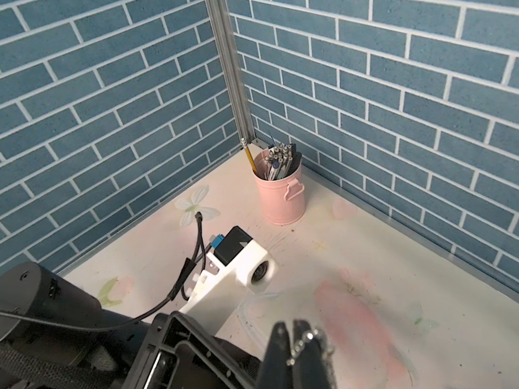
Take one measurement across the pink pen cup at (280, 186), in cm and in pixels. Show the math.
Real size ≈ 8.4 cm
Edge pixels: (258, 190), (303, 184)
Size in the image = √((303 − 258)² + (190 − 184)²) = 45 px
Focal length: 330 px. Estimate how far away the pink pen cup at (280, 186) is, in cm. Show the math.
Depth = focal length × real size ÷ size in the image = 330 × 8.4 ÷ 45 = 61.6 cm
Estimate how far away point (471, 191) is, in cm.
49.3
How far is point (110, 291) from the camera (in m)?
0.592
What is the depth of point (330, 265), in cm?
58.3
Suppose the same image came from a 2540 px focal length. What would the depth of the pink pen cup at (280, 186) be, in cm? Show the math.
Depth = focal length × real size ÷ size in the image = 2540 × 8.4 ÷ 45 = 474.1 cm
